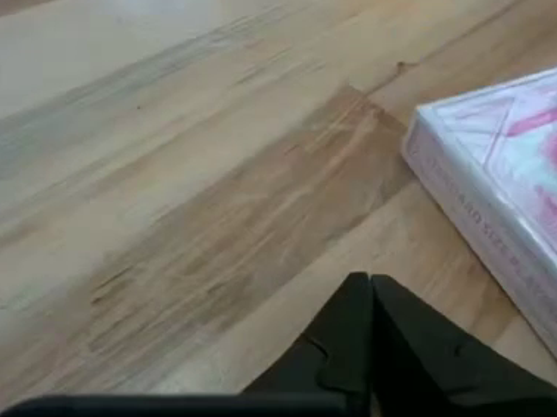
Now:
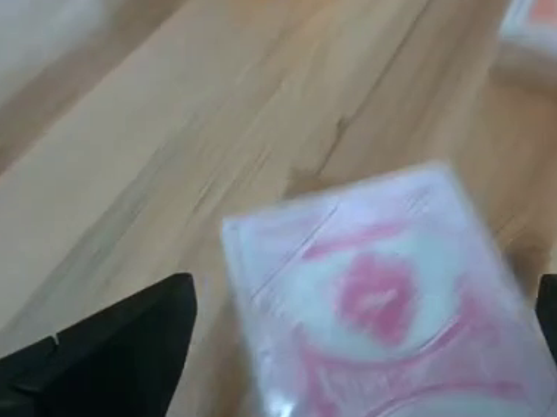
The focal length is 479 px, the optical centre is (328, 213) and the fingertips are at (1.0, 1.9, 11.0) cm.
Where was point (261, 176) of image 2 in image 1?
[312, 78]
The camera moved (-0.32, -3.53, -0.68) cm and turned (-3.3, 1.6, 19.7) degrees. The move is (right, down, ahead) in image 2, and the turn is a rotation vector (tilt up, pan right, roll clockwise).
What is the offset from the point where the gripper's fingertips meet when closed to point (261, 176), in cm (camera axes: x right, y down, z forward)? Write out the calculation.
Same point in image 1: (312, 78)
Lens distortion: small
Without the rotation = (312, 78) rotated by (3.3, -1.6, -19.7) degrees = (248, 64)
Parallax in y = 64 - 176 = -112 px
Pixels from centre = 64 - 213 = -149 px
Depth = (focal length * move down - pixels from centre * move ahead) / parallax = (479 * (-3.53) - (-149) * (-0.68)) / (-112) = (-1690.87 - 101.32) / (-112) = -1792.19 / (-112) = 16.0 cm
Right of the camera = (x - centre x) * depth / focal length = (261 - 328) * 16.0 / 479 = -2.2 cm
Down from the camera = (y - centre y) * depth / focal length = (176 - 213) * 16.0 / 479 = -1.2 cm
From the fingertips = (right, down, depth) - fingertips = (-2.2, -1.2, 16.0) - (1.0, 1.9, 11.0) = (-3.2, -3.1, 5.0) cm
Is that point where the fingertips would close? no
